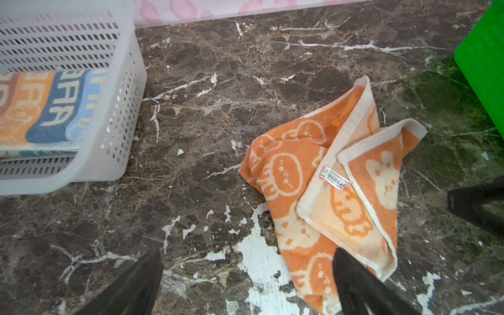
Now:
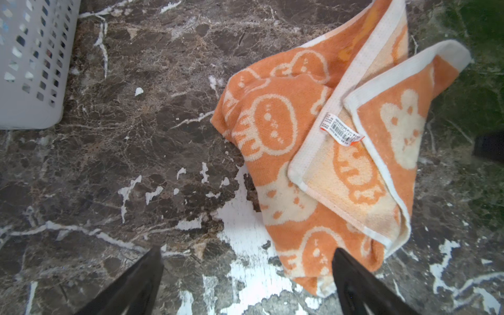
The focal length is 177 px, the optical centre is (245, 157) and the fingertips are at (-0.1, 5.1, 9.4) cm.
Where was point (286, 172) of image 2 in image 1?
[295, 209]
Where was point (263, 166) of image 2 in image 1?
[278, 204]
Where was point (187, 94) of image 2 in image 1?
[215, 153]
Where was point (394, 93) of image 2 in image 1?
[375, 153]
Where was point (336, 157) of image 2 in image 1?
[332, 199]
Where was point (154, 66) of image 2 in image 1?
[191, 134]
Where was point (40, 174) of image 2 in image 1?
[106, 214]
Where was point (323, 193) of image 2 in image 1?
[324, 226]
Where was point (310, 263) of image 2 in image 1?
[316, 283]
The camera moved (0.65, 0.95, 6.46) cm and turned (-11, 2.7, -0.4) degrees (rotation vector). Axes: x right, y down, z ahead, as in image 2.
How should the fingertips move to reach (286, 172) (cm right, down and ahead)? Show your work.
Match in image 1: (295, 209)
Lens distortion: small
Without the rotation = (295, 209) rotated by (11, -2.7, 0.4) degrees = (284, 174)
Parallax in x = 284 - 286 = -2 px, too small to triangulate
Depth by eye ≈ 15.5 cm
Right of the camera = (x - centre x) · depth / focal length = (286 - 245) · 15.5 / 177 = 3.6 cm
Down from the camera = (y - centre y) · depth / focal length = (172 - 157) · 15.5 / 177 = 1.3 cm
Offset = (right, down, depth) - fingertips = (3.6, 1.3, 15.5) - (-0.1, 5.1, 9.4) = (3.7, -3.8, 6.1) cm
If I closed now, would that point be between the fingertips? no
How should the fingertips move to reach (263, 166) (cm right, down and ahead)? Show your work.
Match in image 1: (278, 204)
Lens distortion: small
Without the rotation = (278, 204) rotated by (11, -2.7, 0.4) degrees = (268, 169)
Parallax in x = 268 - 263 = 5 px, too small to triangulate
Depth by eye ≈ 15.2 cm
Right of the camera = (x - centre x) · depth / focal length = (263 - 245) · 15.2 / 177 = 1.5 cm
Down from the camera = (y - centre y) · depth / focal length = (166 - 157) · 15.2 / 177 = 0.8 cm
Offset = (right, down, depth) - fingertips = (1.5, 0.8, 15.2) - (-0.1, 5.1, 9.4) = (1.6, -4.3, 5.8) cm
If I closed now, would that point be between the fingertips? no
